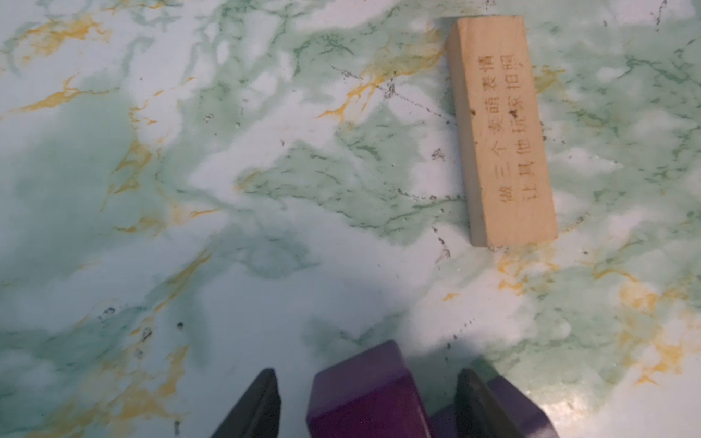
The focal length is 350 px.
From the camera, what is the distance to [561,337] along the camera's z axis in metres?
0.128

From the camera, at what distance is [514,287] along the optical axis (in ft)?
0.421

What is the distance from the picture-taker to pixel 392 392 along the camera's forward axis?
0.311 ft

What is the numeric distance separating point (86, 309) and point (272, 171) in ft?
0.247

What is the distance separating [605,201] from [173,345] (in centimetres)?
16.4

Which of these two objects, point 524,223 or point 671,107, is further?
point 671,107

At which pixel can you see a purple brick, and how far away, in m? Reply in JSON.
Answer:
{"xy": [372, 433], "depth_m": 0.094}

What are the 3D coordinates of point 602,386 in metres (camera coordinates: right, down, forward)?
(0.091, 0.056, 0.128)

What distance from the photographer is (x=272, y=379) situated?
0.096m

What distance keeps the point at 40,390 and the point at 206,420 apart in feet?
0.176

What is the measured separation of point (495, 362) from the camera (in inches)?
4.97

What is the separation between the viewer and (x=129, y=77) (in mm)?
126

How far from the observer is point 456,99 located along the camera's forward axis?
0.126 meters

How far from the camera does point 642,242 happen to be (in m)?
0.132

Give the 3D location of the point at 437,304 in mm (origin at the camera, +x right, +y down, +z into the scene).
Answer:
(31, 28, 127)

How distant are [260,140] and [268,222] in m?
0.028
